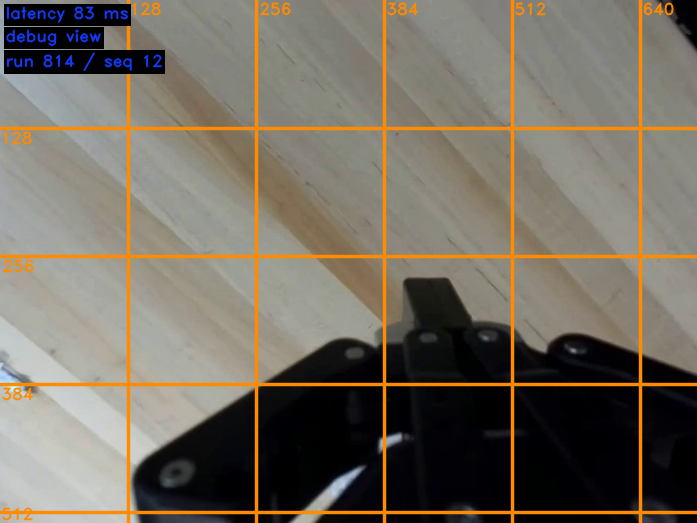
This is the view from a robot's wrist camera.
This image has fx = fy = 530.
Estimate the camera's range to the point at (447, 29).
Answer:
0.367m
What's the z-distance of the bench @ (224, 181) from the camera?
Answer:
0.406m
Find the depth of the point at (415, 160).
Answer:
0.395m
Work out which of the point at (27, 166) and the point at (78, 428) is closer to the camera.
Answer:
the point at (27, 166)
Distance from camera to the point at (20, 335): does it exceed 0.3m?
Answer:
yes
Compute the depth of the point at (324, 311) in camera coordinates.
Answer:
0.436m
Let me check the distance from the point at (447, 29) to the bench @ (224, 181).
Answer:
0.193m
